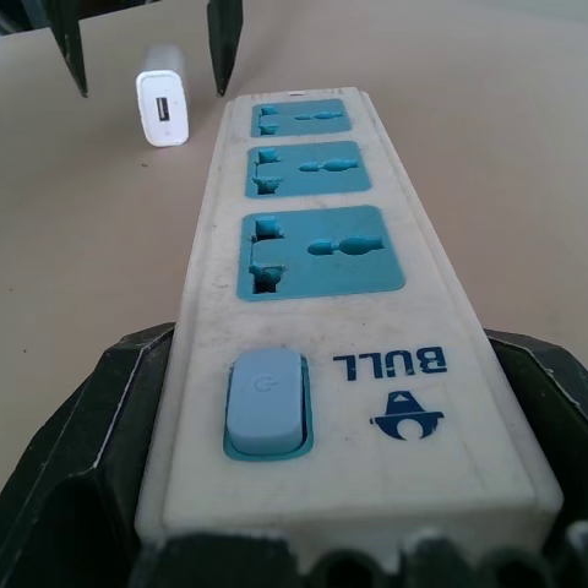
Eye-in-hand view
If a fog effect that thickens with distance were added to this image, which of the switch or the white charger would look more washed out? the white charger
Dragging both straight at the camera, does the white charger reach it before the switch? no
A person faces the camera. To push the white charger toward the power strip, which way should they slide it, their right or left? left
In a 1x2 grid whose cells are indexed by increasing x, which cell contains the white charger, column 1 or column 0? column 0
